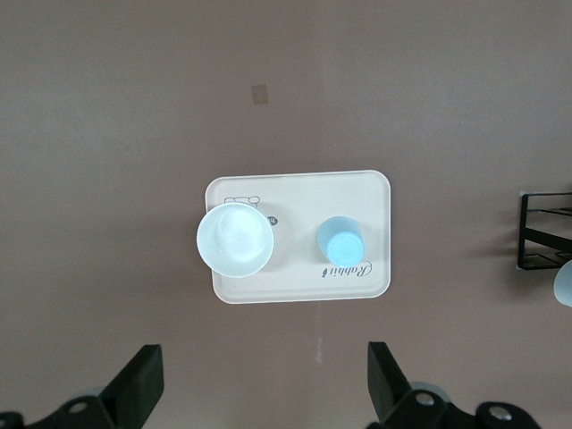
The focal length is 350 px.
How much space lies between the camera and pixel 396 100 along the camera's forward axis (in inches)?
21.74

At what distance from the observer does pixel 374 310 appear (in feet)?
2.004

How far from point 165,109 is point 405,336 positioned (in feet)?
1.857

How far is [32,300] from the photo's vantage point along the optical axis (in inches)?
24.20

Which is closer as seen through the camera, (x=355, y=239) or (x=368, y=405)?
(x=355, y=239)

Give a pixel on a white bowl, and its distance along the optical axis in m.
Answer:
(233, 240), 0.577 m

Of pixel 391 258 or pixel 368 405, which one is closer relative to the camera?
pixel 391 258

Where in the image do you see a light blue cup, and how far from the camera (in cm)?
[340, 242], 50.3 cm

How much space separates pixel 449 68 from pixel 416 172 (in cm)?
16.8

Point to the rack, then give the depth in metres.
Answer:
(544, 235), 0.524 metres

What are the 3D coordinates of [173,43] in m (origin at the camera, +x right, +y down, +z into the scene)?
(-0.181, -0.276, 0.541)

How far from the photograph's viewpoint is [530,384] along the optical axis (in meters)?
0.630

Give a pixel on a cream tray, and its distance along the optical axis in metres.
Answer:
(357, 184), 0.573 metres

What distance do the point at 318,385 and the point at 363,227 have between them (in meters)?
0.305

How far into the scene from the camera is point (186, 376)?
635 mm

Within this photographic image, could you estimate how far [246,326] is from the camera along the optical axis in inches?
24.35

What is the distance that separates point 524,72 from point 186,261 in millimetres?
631

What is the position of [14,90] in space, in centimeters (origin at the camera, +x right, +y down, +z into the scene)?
(-44.3, -20.7, 55.6)

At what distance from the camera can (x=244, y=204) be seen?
0.528 m

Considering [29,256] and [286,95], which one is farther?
[29,256]

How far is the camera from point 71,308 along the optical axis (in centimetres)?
61.6
